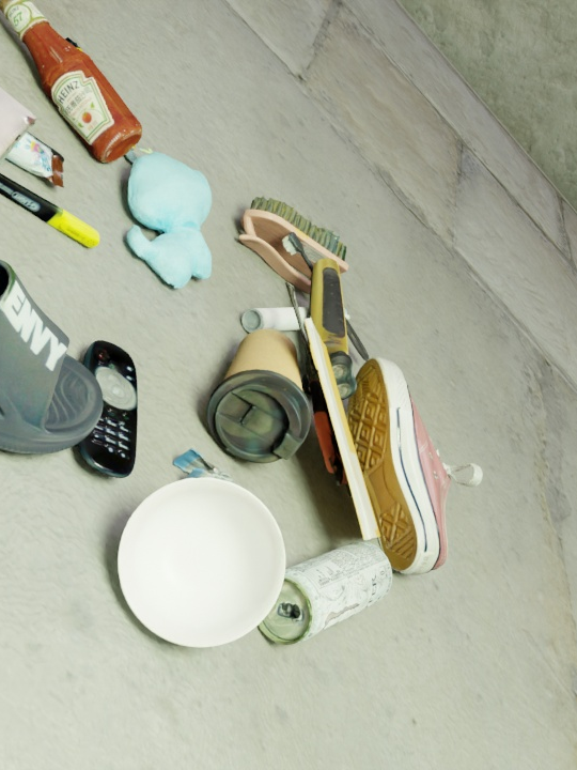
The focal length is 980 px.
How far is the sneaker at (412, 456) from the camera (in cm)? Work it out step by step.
Edges: (378, 358), (435, 569)
Actual size across the view ≈ 23.0 cm
Size in the image = √((435 - 378)² + (569 - 358)²) = 219 px
Distance = focal length · actual size / size in the image = 980 · 23.0 / 219 = 102.9 cm
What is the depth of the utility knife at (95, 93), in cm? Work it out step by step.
Edges: (62, 37), (138, 141)
Actual size across the view ≈ 14.1 cm
Size in the image = √((138 - 62)² + (141 - 37)²) = 129 px
Distance = focal length · actual size / size in the image = 980 · 14.1 / 129 = 107.1 cm
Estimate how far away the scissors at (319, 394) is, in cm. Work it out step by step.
Edges: (294, 287), (334, 477)
Actual size across the view ≈ 19.1 cm
Size in the image = √((334 - 294)² + (477 - 287)²) = 194 px
Distance = focal length · actual size / size in the image = 980 · 19.1 / 194 = 96.5 cm
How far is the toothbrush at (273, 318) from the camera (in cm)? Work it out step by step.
Edges: (239, 321), (298, 320)
Actual size across the view ≈ 6.7 cm
Size in the image = √((298 - 239)² + (321 - 320)²) = 59 px
Distance = focal length · actual size / size in the image = 980 · 6.7 / 59 = 111.3 cm
